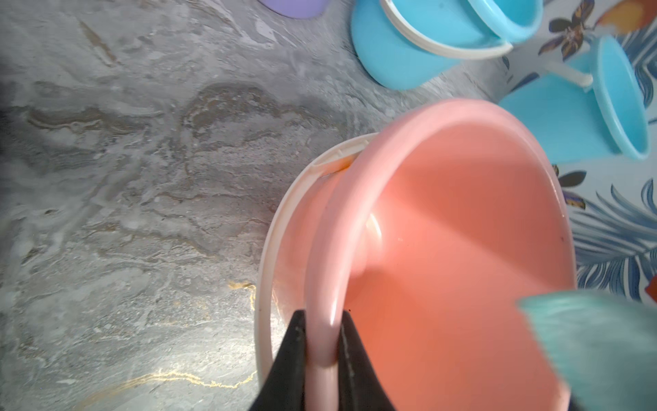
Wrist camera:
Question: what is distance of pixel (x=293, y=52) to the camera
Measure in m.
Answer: about 0.303m

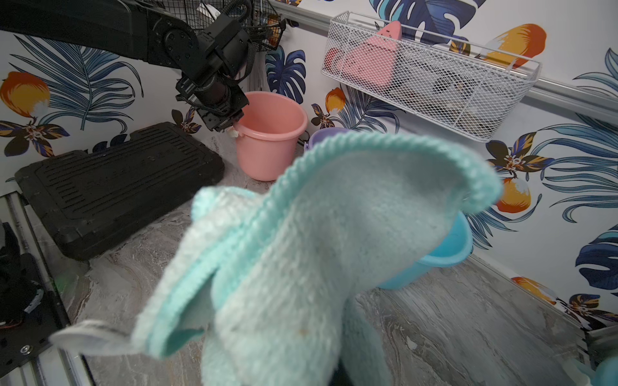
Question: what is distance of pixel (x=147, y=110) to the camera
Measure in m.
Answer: about 0.646m

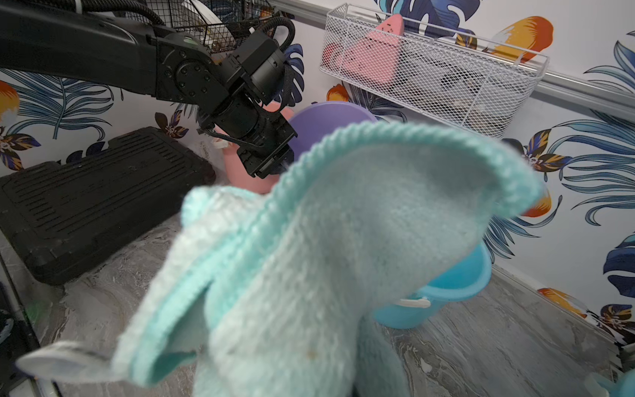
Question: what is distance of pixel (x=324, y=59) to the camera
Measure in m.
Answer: about 0.571m

